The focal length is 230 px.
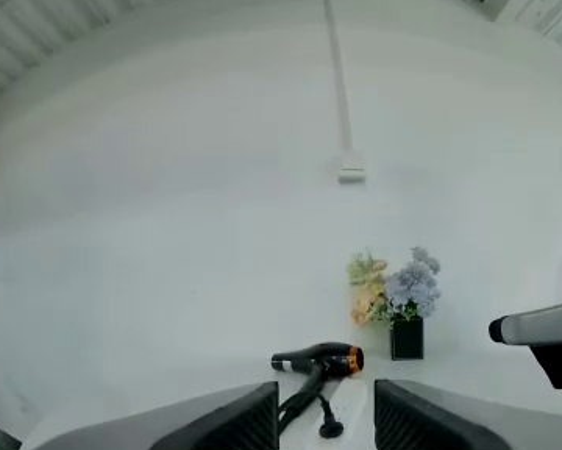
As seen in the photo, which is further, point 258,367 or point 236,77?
point 236,77

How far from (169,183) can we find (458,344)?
114.6cm

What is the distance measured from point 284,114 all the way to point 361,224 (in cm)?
47.5

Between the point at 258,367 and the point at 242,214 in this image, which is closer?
the point at 258,367

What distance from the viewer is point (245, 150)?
823 mm

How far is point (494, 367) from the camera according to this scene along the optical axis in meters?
0.380

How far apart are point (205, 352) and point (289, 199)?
0.566 meters

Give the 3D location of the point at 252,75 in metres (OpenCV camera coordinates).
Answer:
(-0.129, -0.589, 0.897)

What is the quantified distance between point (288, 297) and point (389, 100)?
80.3 centimetres

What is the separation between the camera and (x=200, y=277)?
2.460 feet

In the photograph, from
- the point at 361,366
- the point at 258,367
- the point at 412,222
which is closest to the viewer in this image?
the point at 361,366

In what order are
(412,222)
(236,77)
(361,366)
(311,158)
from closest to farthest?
(361,366), (412,222), (311,158), (236,77)

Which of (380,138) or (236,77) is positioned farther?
(236,77)

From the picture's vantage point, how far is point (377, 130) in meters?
0.778

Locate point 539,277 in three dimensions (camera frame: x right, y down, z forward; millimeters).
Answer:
(987, 157, 560)

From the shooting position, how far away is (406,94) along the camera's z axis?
0.800 m

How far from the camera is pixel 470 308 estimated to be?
23.18 inches

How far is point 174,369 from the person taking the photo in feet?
2.287

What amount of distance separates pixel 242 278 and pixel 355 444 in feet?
1.819

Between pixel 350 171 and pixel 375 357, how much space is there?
579mm

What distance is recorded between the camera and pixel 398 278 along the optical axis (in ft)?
1.598

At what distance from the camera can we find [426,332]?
59.7 cm

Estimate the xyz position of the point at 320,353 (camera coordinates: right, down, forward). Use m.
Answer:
(0.083, 0.292, 0.476)
